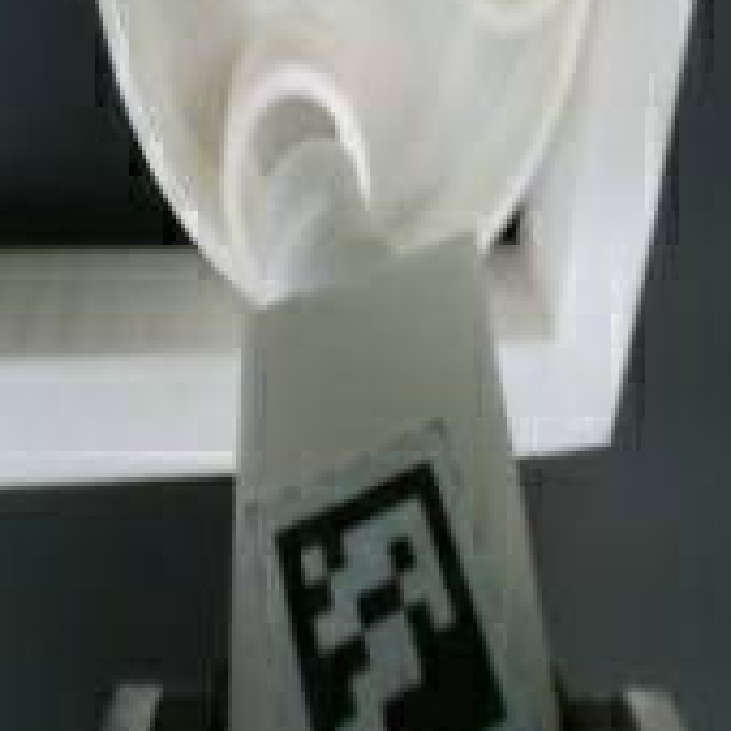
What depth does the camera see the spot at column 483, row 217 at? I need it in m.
About 0.16 m
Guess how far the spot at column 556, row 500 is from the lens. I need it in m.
About 0.23 m
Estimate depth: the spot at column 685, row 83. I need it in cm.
About 19 cm
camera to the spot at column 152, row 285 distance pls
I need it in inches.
About 7 in
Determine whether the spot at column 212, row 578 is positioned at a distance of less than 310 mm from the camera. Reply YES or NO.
YES
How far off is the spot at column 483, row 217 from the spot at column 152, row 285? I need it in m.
About 0.08 m
